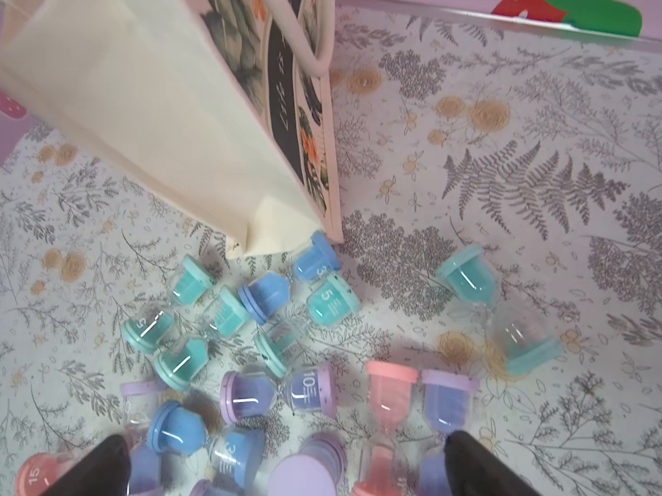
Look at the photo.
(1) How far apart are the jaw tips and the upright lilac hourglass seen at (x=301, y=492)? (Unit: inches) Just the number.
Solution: 5.2
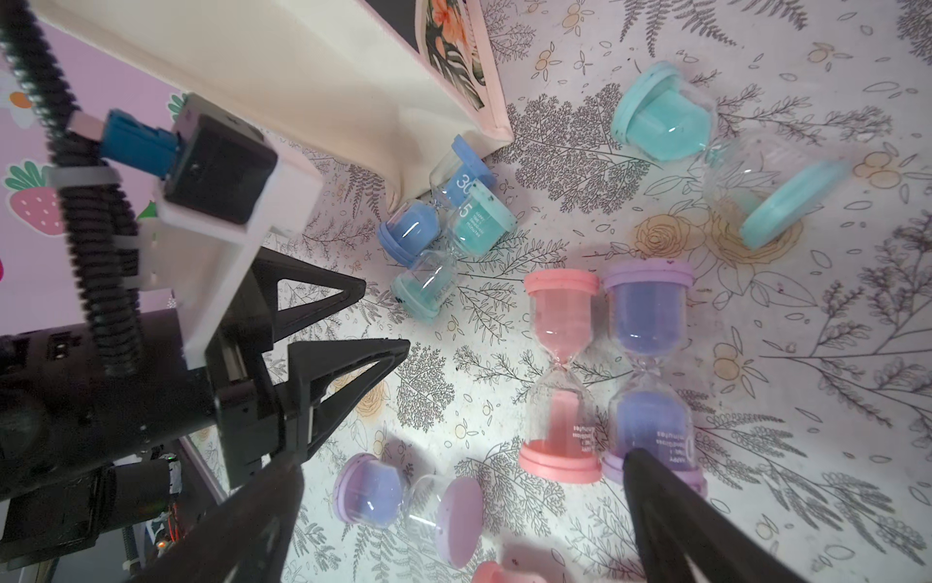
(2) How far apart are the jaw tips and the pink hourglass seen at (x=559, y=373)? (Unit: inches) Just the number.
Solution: 4.3
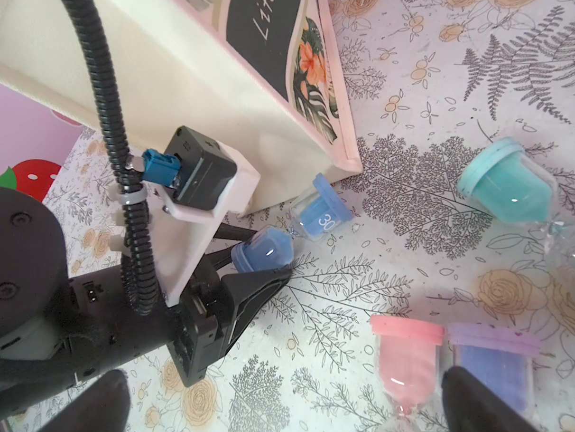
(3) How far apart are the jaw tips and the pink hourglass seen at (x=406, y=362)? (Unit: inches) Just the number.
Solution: 4.7
